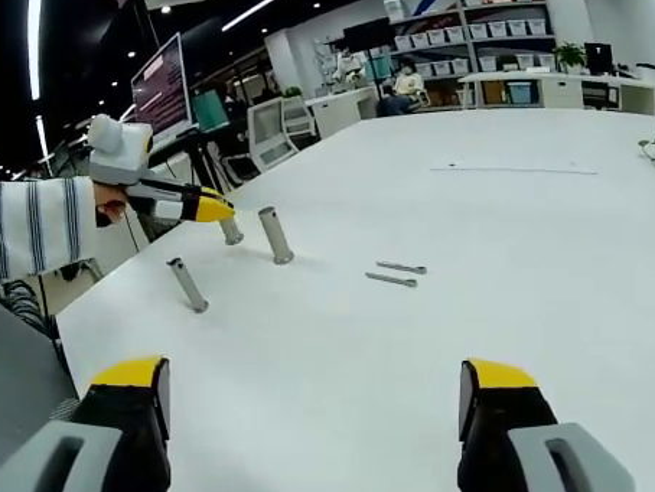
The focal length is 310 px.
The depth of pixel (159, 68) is 0.60 m.
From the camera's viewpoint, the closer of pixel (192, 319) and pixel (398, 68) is pixel (192, 319).
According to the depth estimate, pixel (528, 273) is 0.23 m from the camera.
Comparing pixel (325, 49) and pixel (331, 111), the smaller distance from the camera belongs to pixel (331, 111).
